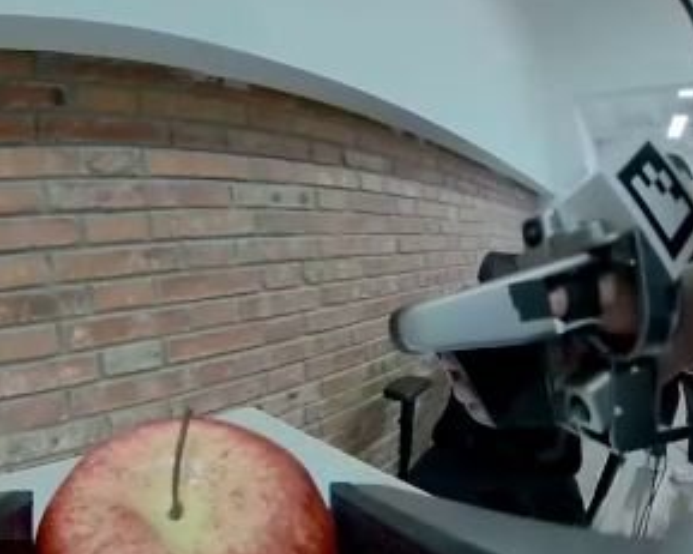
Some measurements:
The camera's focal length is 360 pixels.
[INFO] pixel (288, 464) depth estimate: 75 millimetres.
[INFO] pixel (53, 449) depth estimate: 402 millimetres.
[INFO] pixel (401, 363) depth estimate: 1226 millimetres.
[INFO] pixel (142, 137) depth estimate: 547 millimetres.
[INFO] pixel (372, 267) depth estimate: 1073 millimetres.
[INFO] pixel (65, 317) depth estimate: 436 millimetres.
